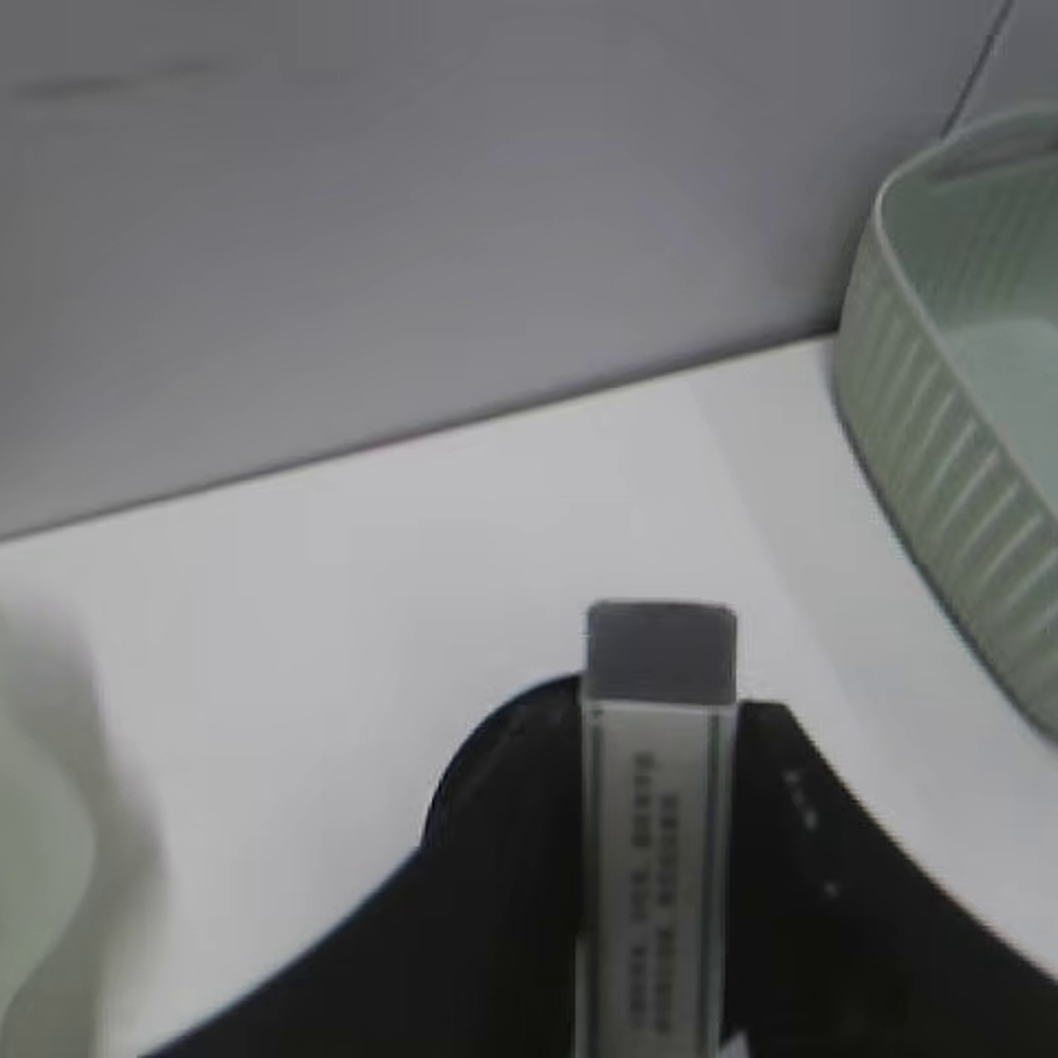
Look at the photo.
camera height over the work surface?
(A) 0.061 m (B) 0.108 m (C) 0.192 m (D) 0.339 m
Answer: (D)
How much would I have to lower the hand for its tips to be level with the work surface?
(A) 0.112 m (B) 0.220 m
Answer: (B)
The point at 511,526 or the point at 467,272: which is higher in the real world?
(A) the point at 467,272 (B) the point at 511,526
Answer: (A)
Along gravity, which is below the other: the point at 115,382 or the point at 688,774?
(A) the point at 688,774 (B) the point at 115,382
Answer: (B)
